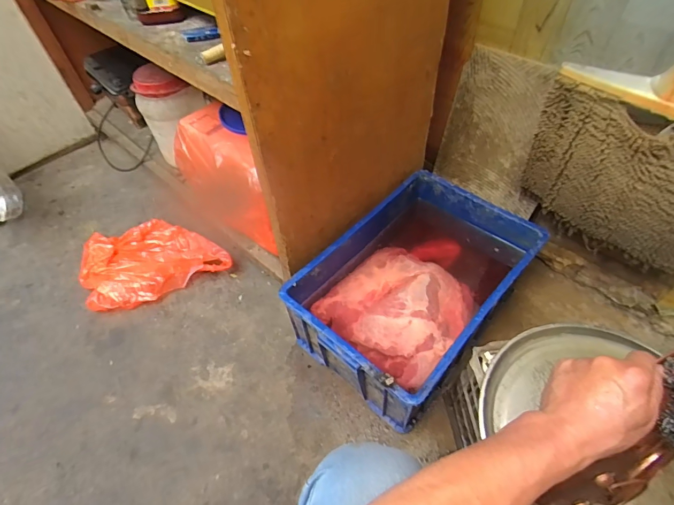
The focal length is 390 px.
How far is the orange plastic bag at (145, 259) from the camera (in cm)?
112.5
